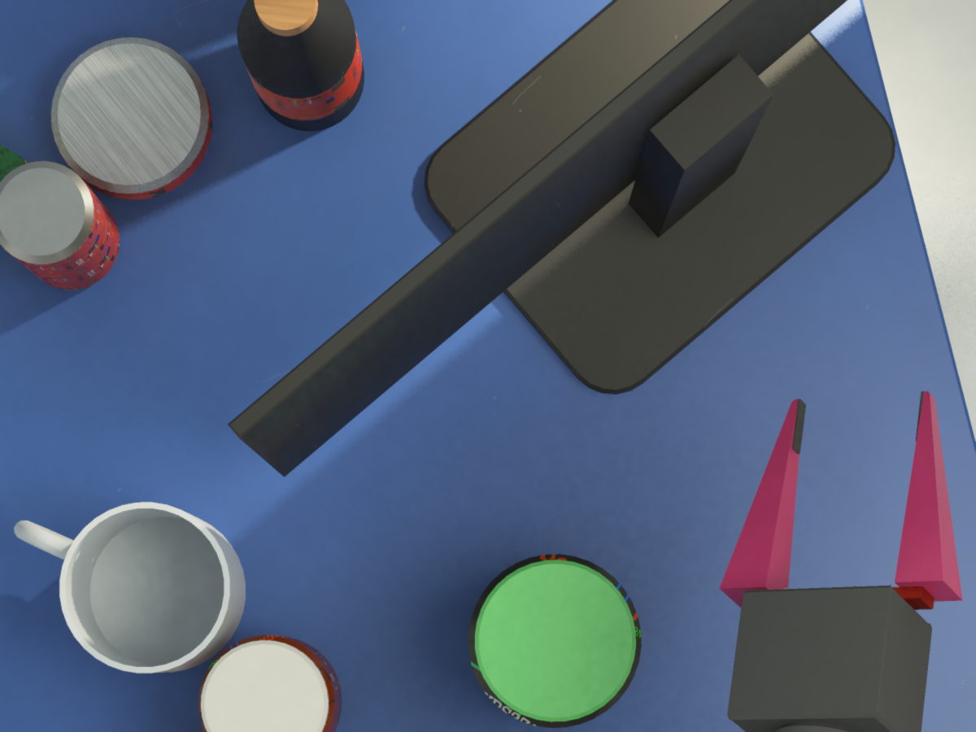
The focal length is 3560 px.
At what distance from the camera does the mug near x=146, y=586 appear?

I'd say 1.92 metres.

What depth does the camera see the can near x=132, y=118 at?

That's 1.91 metres.

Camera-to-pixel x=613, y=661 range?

Looks like 1.78 metres.

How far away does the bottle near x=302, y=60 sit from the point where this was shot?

Somewhere near 1.78 metres.

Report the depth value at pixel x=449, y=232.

It's 1.94 metres away.

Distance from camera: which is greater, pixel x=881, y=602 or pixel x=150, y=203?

Pixel x=150, y=203 sits farther back.

